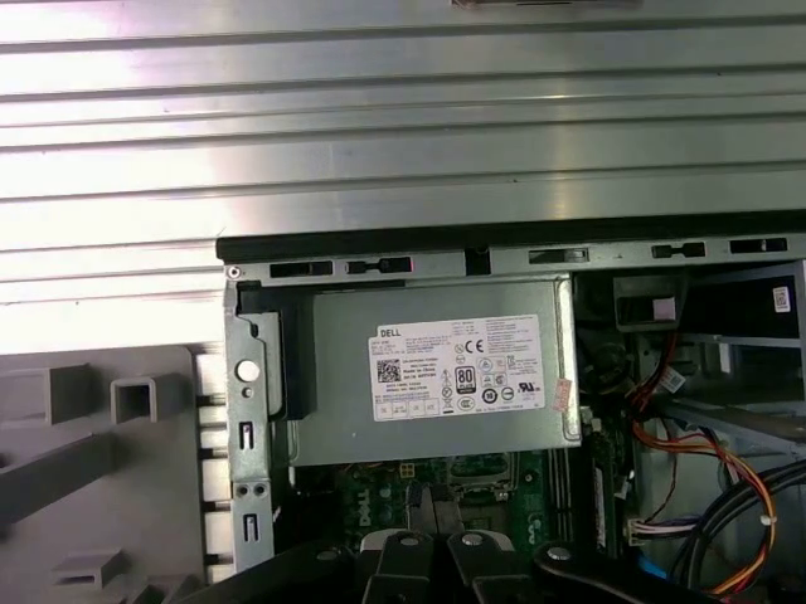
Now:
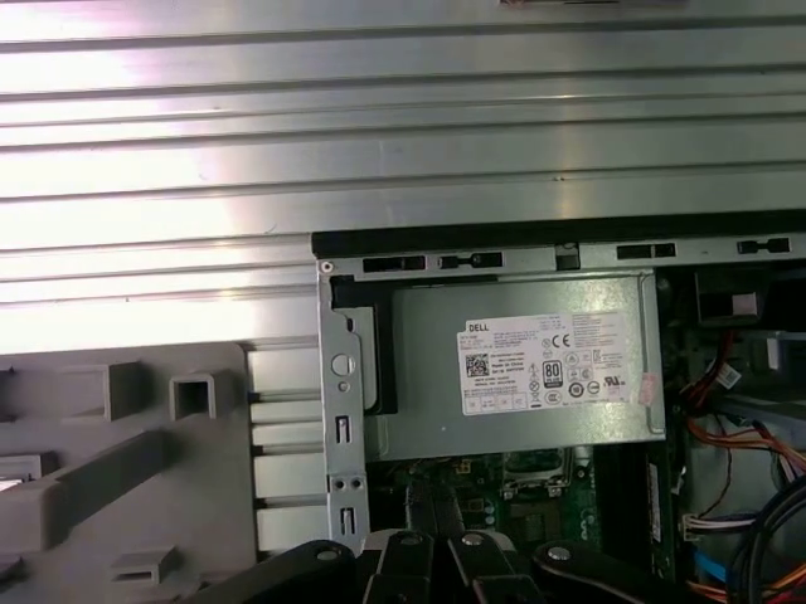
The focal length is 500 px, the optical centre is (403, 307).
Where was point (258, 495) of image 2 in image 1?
[206, 498]
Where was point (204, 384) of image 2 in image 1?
[146, 387]
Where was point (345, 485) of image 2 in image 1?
[249, 491]
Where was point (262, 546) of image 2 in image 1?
[210, 550]
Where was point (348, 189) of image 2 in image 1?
[297, 191]
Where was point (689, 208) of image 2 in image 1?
[642, 210]
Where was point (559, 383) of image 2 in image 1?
[472, 389]
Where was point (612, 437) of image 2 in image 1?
[528, 443]
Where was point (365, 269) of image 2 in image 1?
[272, 275]
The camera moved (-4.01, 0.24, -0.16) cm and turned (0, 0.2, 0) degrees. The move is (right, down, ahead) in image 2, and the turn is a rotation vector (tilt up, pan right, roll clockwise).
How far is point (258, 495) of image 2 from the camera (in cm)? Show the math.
In image 1: (206, 498)
Lens distortion: small
Corrected for the turn = (206, 498) rotated by (0, -0.2, 0) degrees = (204, 498)
Shift in x = 204 - 258 = -54 px
Pixels from centre = 204 - 403 = -199 px
Depth = (focal length * move right - pixels from centre * move ahead) / shift = (500 * (-4.01) - (-199) * (-0.16)) / (-54) = (-2005 - 31.84) / (-54) = -2036.84 / (-54) = 37.7 cm
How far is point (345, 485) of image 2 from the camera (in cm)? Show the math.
In image 1: (249, 491)
Lens distortion: small
Corrected for the turn = (249, 491) rotated by (0, -0.2, 0) degrees = (247, 491)
Shift in x = 247 - 345 = -98 px
Pixels from centre = 247 - 403 = -156 px
Depth = (focal length * move right - pixels from centre * move ahead) / shift = (500 * (-4.01) - (-156) * (-0.16)) / (-98) = (-2005 - 24.96) / (-98) = -2029.96 / (-98) = 20.7 cm
